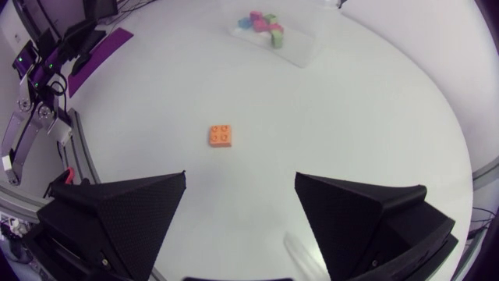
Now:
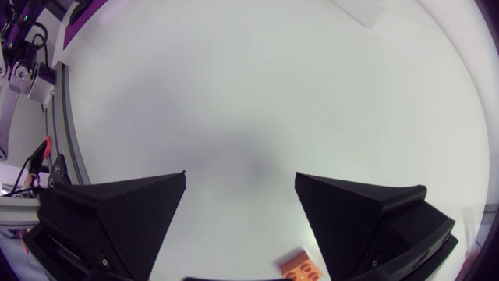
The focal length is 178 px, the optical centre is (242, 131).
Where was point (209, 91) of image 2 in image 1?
[195, 131]
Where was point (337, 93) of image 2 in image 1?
[276, 121]
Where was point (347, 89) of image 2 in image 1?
[283, 117]
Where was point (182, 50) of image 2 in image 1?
[175, 106]
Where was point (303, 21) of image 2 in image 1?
[253, 76]
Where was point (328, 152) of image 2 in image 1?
[272, 158]
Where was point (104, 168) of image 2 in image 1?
hidden
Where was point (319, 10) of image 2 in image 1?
[264, 65]
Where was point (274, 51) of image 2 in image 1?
[233, 101]
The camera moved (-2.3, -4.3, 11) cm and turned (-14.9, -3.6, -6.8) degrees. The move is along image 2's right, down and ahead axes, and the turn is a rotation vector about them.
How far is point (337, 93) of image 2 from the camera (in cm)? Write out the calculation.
Same point in image 1: (276, 121)
Lens distortion: too large to triangulate
Depth ≈ 17.4 cm
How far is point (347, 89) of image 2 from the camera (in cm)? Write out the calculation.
Same point in image 1: (283, 117)
Lens distortion: too large to triangulate
Depth ≈ 17.4 cm
